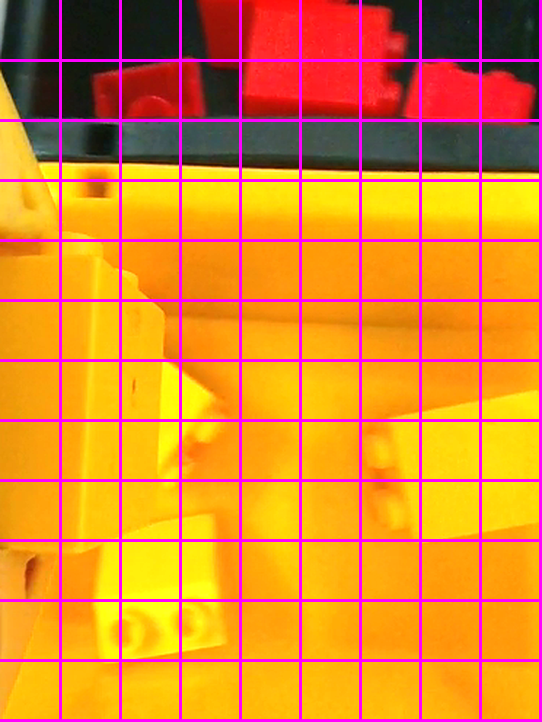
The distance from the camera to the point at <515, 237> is 4.5 in.
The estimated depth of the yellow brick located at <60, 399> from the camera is 2.7 in.
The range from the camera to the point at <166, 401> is 5.8 in.
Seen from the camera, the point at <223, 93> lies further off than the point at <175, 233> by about 3.1 in.
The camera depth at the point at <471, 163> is 4.3 in.
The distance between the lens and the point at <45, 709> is 4.7 in.
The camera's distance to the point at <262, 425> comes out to 7.0 in.
